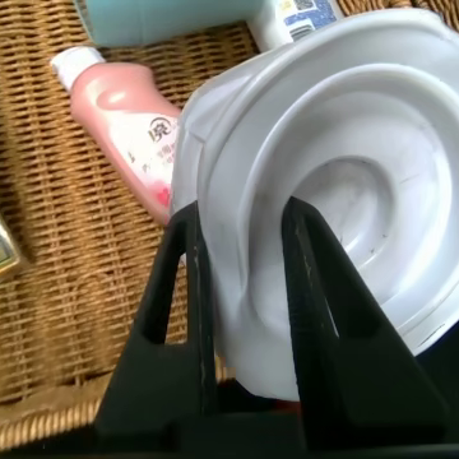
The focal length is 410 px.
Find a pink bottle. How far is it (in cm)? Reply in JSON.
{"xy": [120, 121], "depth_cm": 21.6}
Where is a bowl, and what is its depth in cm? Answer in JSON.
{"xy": [383, 191], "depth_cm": 13.4}
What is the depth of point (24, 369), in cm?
21.6
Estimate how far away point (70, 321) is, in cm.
22.5
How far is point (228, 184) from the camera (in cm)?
11.1
